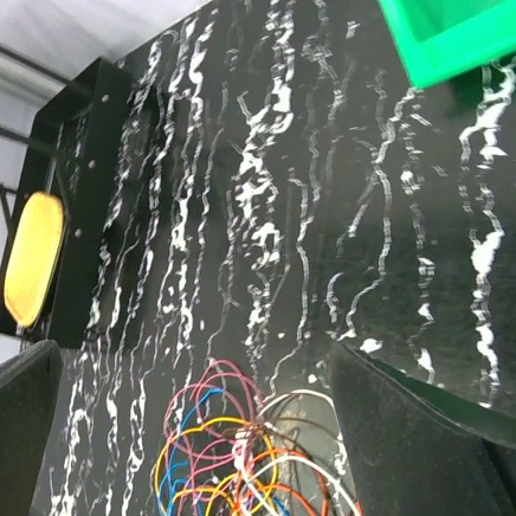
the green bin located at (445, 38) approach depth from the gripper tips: 23.6 cm
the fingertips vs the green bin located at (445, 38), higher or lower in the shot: lower
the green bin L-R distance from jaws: right 16.4 cm
